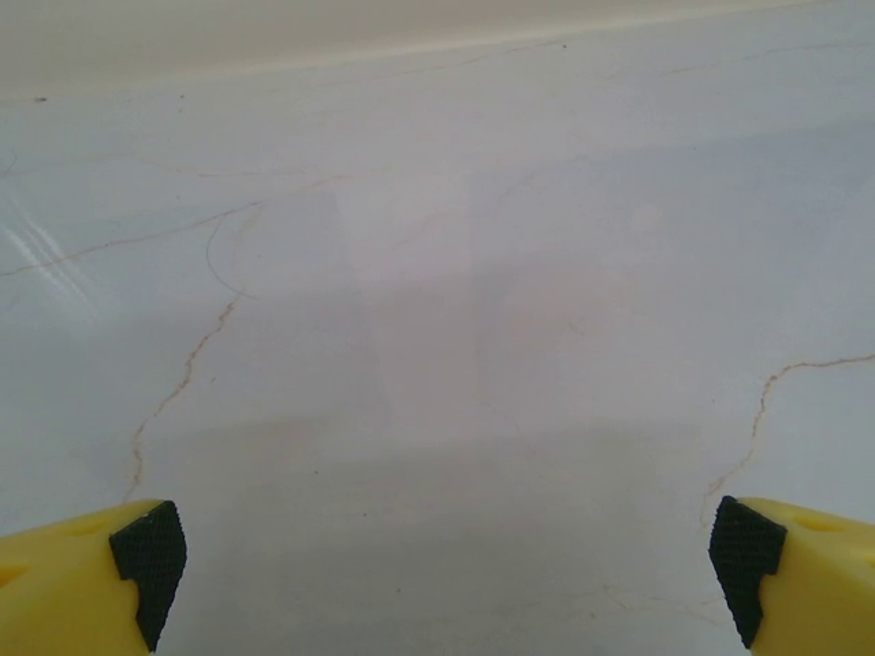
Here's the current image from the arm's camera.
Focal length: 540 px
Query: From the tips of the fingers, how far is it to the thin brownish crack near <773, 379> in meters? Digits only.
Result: 0.148
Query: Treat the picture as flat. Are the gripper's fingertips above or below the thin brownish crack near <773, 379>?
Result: below
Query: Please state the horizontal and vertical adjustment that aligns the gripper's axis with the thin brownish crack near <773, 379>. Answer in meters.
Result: right 0.114, down 0.025
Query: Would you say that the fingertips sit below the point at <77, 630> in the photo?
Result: no
